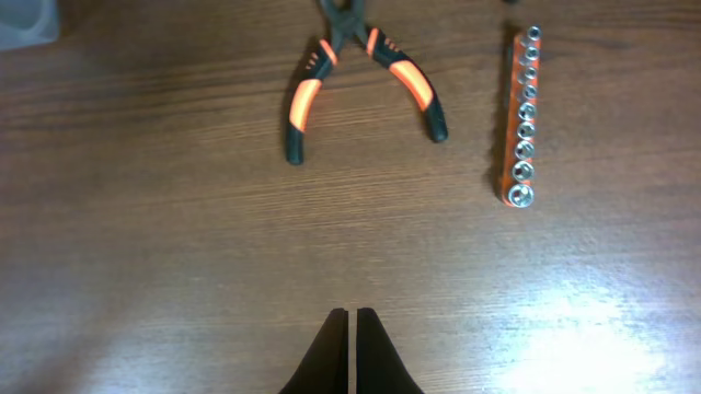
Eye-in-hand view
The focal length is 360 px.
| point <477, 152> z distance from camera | 261 millimetres |
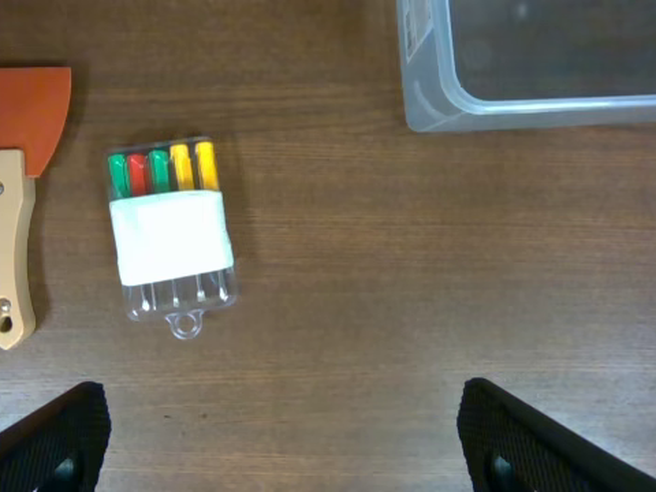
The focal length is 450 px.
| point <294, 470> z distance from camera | 310 millimetres |
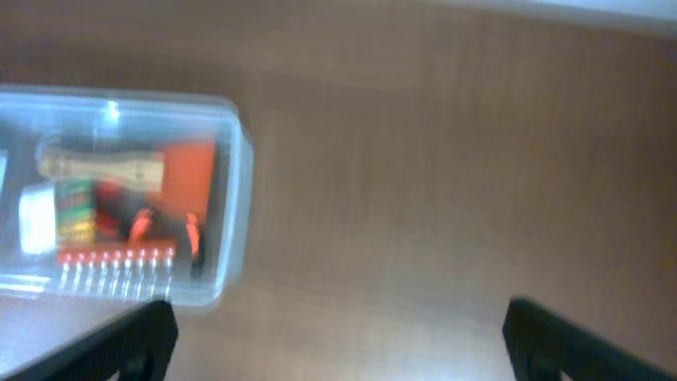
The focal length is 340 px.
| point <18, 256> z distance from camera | 421 millimetres |
